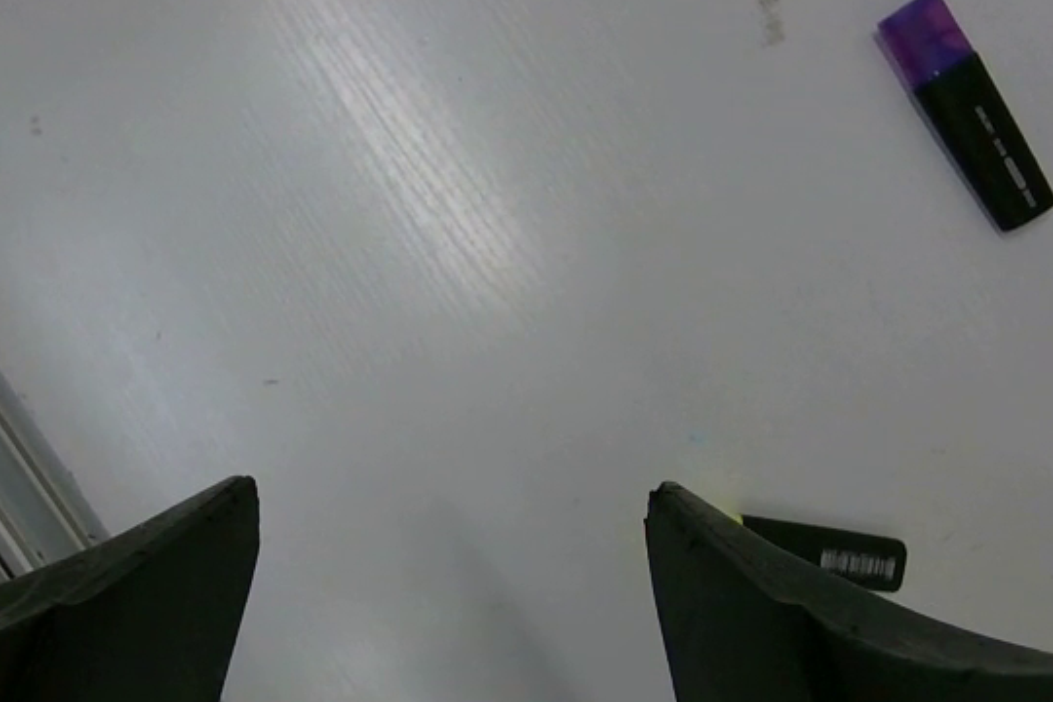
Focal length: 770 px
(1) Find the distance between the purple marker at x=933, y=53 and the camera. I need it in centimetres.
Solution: 31.2 cm
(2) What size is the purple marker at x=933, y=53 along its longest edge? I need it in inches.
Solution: 4.1 in
